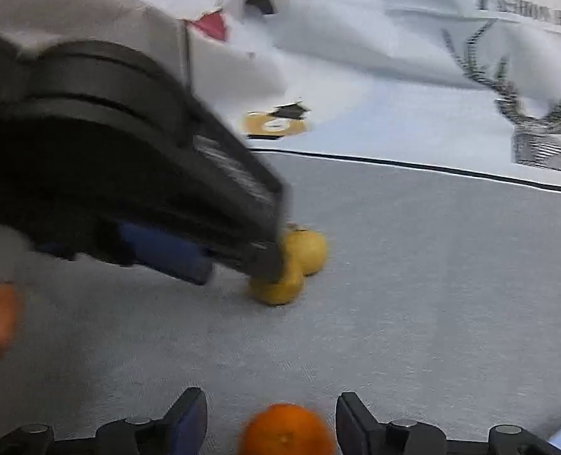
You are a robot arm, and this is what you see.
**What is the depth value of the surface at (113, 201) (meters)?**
Close to 0.11 meters.

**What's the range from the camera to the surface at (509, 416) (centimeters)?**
I'd estimate 19 centimeters.

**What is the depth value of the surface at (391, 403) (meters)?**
About 0.20 meters.

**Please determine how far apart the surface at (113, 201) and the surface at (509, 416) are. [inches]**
7 inches or so.

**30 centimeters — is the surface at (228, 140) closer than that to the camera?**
Yes.

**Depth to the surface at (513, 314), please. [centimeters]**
It's roughly 23 centimeters from the lens.

